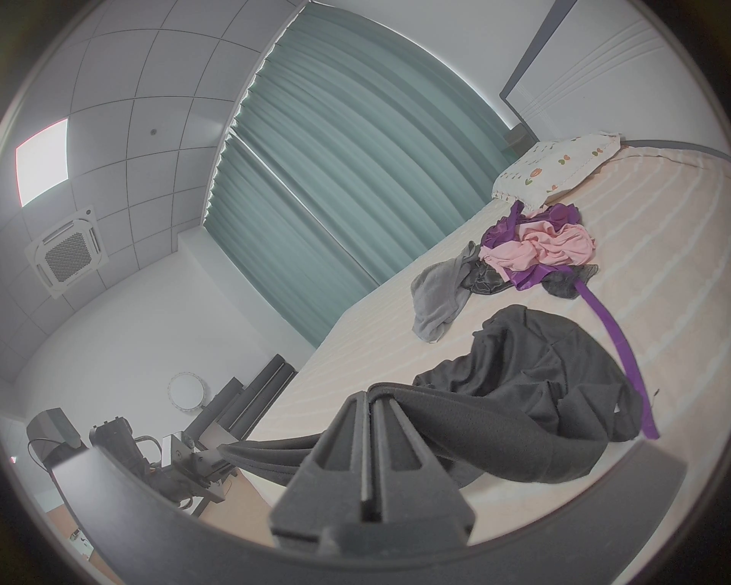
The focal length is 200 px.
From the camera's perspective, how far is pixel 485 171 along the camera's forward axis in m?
1.169

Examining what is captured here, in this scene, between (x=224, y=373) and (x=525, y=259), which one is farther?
(x=224, y=373)

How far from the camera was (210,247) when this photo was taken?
251.0 cm

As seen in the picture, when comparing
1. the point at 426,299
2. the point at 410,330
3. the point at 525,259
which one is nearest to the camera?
the point at 525,259

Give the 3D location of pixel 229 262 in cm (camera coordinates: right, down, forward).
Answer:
(-208.0, -47.2, 263.5)

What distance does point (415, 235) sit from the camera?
1610 mm

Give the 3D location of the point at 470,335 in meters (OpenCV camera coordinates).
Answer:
(0.224, 0.089, 0.383)

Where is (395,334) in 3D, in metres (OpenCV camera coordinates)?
(0.105, 0.140, 0.663)

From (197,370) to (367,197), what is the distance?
2.870m

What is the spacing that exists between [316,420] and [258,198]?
2296 millimetres

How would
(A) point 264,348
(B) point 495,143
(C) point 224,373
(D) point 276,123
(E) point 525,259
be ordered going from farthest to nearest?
(A) point 264,348 → (C) point 224,373 → (D) point 276,123 → (B) point 495,143 → (E) point 525,259

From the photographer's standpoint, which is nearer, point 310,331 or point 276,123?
point 276,123

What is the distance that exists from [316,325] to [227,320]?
137.2cm

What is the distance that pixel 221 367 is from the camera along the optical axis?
7.218 ft

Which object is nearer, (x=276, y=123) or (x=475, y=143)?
(x=475, y=143)

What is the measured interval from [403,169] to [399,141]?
0.223 metres

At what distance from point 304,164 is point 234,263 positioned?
6.412 ft

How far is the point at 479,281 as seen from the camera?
0.467 m

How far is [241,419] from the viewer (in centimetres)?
184.2

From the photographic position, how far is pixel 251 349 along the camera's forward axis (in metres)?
2.576

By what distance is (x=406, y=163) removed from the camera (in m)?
1.335

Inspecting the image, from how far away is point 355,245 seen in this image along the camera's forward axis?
6.068 ft

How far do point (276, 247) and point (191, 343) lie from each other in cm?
176.3
